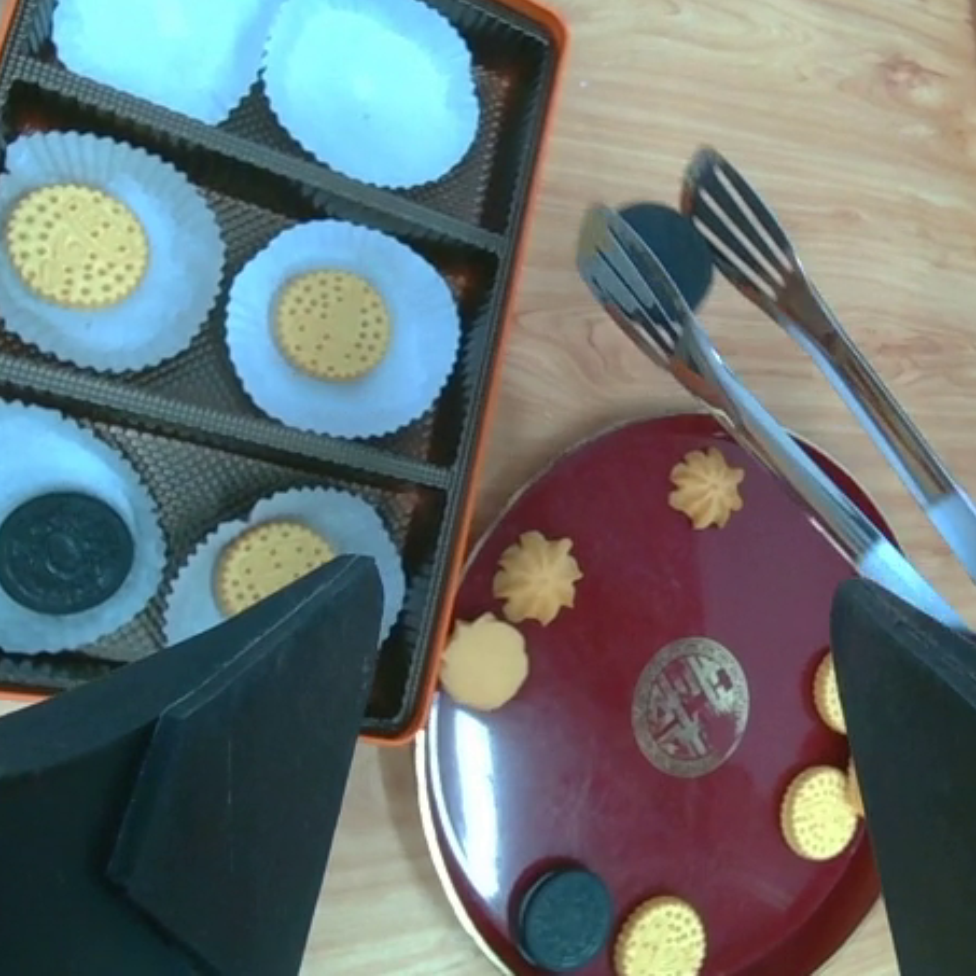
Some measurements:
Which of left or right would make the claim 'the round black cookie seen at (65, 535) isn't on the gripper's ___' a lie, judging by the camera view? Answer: left
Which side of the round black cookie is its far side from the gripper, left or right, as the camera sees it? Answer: left
